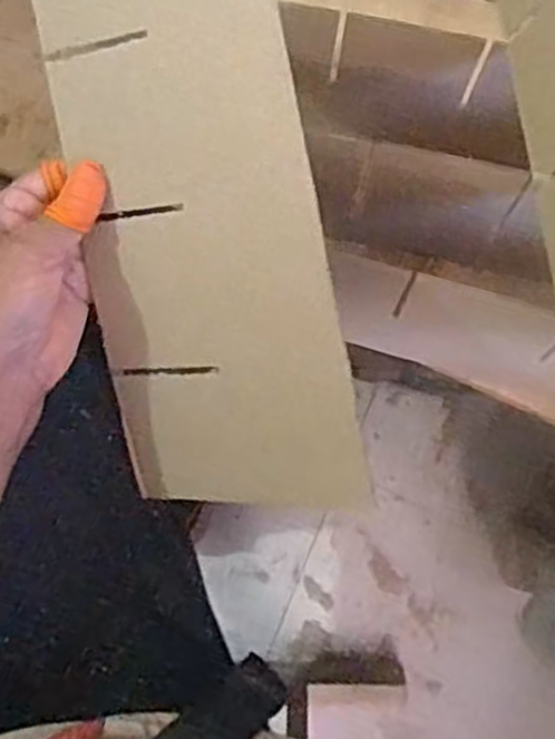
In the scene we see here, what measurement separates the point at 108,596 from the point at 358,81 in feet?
1.092

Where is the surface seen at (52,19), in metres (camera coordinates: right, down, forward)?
(-0.112, -0.174, 0.384)

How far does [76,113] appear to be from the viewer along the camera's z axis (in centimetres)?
39.7

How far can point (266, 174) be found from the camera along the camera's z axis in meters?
0.369

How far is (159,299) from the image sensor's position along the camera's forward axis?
1.395 ft

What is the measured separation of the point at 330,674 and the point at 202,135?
1.930 ft

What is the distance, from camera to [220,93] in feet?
1.198

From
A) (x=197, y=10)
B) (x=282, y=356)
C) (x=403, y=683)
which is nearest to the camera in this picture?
(x=197, y=10)

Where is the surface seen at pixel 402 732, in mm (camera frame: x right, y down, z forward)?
(112, 318, 835)

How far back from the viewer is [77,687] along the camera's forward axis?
18.02 inches

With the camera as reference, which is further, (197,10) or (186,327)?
(186,327)

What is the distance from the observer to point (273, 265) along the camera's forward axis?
389 mm

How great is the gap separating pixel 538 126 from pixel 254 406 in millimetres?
209

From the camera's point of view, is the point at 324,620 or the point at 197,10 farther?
the point at 324,620

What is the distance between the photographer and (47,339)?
0.407 m

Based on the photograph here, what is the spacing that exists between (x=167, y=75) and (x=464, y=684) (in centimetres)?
66.8

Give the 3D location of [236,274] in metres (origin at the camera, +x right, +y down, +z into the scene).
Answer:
(-0.020, -0.048, 0.402)

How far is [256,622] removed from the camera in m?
0.841

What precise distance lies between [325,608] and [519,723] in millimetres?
196

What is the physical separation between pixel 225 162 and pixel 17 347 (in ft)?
0.427

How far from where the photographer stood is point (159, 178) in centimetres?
39.7

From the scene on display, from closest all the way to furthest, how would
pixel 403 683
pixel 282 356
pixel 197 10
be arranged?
pixel 197 10, pixel 282 356, pixel 403 683

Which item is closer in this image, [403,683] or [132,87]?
[132,87]
